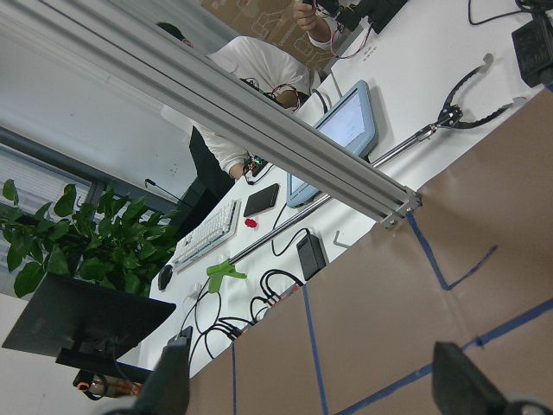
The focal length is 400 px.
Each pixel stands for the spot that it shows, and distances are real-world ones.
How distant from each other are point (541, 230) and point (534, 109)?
0.479 ft

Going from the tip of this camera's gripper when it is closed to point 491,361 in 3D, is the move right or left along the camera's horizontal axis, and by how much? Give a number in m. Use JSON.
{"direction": "right", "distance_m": 0.219}

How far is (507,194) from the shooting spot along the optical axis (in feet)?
1.538

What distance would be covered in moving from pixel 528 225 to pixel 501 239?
0.033 m

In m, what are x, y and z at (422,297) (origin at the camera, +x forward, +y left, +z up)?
(0.536, -0.193, -0.121)

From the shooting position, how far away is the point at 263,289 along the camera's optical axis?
1.004 m

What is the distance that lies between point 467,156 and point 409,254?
0.510 feet

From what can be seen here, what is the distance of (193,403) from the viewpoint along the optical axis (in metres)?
1.110

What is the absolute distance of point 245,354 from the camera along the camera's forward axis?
0.923m

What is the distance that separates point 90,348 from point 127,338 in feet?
0.365

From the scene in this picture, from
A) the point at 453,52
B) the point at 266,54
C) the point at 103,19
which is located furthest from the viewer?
the point at 266,54

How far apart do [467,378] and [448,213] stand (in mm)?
451

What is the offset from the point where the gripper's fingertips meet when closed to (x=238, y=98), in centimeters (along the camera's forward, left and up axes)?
(29.6, 5.6, 18.1)

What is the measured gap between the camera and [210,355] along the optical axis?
115.9 cm

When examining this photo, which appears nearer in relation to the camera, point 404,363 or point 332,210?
point 404,363

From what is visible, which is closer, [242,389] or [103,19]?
[103,19]

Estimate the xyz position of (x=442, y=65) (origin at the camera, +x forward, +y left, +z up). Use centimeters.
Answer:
(72.2, -29.6, 25.6)

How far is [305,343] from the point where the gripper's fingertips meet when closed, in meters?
0.606

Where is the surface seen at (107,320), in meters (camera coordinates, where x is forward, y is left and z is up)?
(0.991, 0.421, -0.279)

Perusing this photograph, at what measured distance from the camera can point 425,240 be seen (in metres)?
0.557

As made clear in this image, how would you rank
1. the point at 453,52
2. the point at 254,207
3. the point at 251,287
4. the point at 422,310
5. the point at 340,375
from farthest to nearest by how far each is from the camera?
1. the point at 254,207
2. the point at 251,287
3. the point at 453,52
4. the point at 340,375
5. the point at 422,310

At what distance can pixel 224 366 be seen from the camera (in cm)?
100.7

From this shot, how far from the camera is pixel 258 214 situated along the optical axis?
121.0 centimetres

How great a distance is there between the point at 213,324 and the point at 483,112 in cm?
91.7

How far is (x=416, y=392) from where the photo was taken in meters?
0.505

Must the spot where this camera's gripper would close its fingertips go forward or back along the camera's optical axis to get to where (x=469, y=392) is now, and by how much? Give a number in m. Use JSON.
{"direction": "back", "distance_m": 0.044}

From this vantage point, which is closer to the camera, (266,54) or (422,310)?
(422,310)
